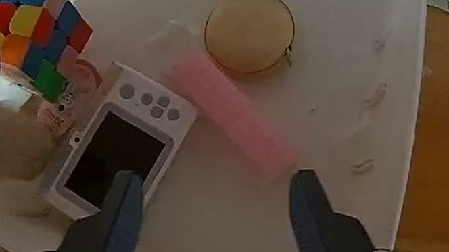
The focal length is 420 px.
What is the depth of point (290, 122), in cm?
23.0
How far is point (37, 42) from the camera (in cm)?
20.9
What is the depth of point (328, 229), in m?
0.085
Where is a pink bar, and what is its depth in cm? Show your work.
Location: (231, 113)
Edges: (219, 128), (249, 99)
Size in pixels = √((249 − 219)² + (128 − 99)²) = 42 px
True size ≈ 2.2 cm
Distance = focal length × true size / size in pixels = 420 × 2.2 / 42 = 22.0 cm
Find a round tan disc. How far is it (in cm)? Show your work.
Location: (251, 32)
Edges: (207, 55), (290, 11)
Size in pixels = √((290 − 207)² + (55 − 11)²) = 94 px
True size ≈ 5.4 cm
Distance = focal length × true size / size in pixels = 420 × 5.4 / 94 = 24.1 cm
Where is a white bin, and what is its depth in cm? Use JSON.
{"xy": [406, 29], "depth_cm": 15.6}
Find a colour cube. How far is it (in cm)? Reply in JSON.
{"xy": [28, 29], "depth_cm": 20.4}
